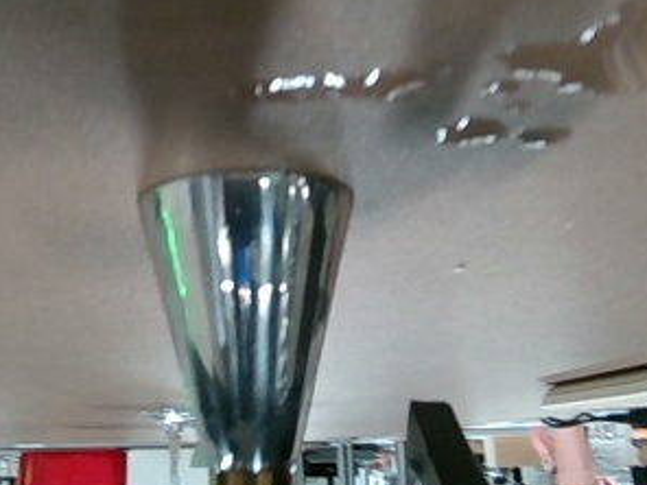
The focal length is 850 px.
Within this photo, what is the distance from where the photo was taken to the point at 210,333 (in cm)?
14.4

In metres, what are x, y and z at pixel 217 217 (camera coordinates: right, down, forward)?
(-0.018, -0.004, 0.143)

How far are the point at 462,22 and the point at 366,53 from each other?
1.2 cm

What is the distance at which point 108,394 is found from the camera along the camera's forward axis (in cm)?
61.6

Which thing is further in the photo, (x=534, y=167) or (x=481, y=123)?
(x=534, y=167)

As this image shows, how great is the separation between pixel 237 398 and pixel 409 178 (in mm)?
48

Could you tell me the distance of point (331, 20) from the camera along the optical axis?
9.5 cm

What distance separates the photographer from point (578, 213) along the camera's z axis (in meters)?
0.18

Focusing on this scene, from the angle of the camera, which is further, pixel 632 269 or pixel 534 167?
pixel 632 269

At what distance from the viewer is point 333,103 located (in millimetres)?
117

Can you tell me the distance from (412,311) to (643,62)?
18.8 cm

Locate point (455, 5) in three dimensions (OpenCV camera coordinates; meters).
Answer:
(0.015, -0.026, 0.093)

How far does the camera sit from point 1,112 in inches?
4.50

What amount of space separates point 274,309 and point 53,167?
0.04 m

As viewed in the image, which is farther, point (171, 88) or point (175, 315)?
point (175, 315)

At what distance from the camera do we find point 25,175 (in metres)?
0.14

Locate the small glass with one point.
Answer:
(243, 309)

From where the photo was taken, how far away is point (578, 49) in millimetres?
105
